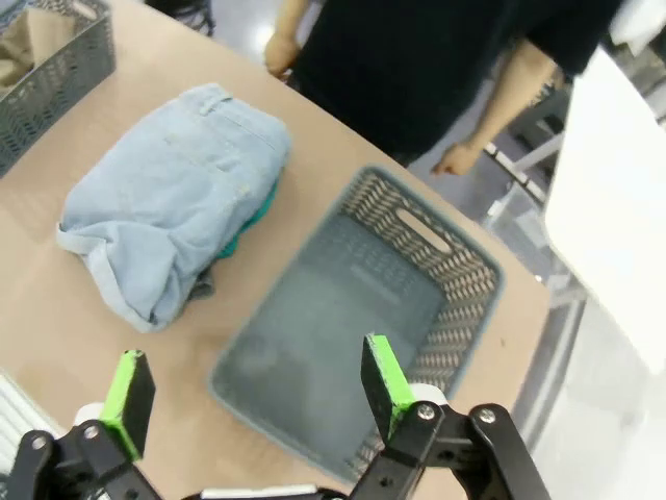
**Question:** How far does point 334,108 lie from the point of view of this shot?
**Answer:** 708 millimetres

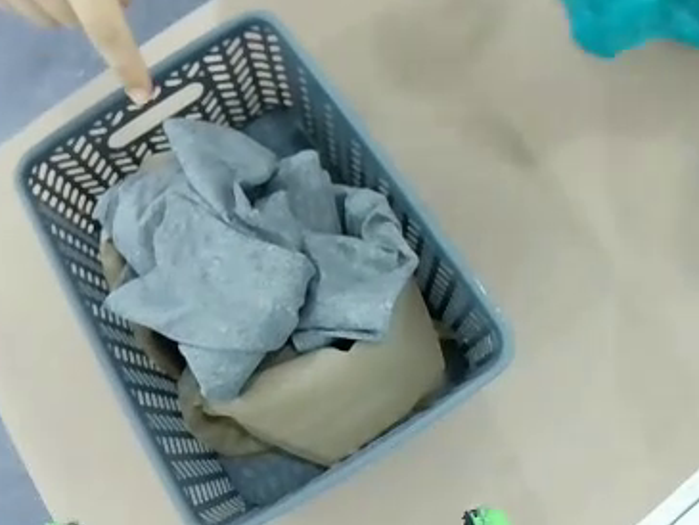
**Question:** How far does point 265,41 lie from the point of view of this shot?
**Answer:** 495 millimetres

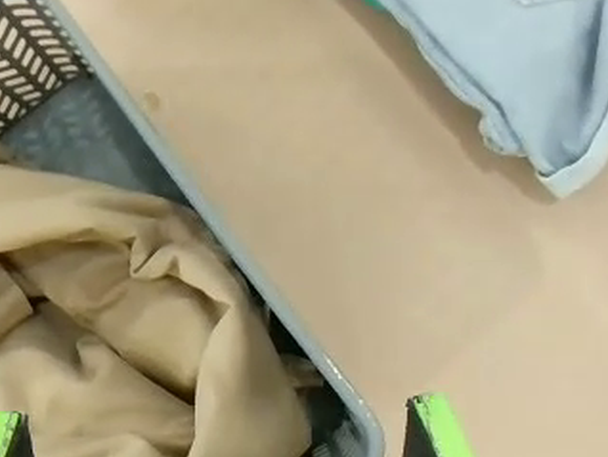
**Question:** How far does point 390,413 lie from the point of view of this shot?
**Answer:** 401 millimetres

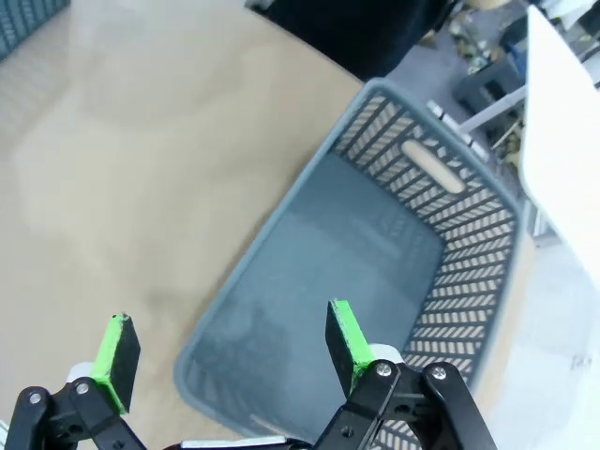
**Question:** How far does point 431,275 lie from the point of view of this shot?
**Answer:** 395 millimetres

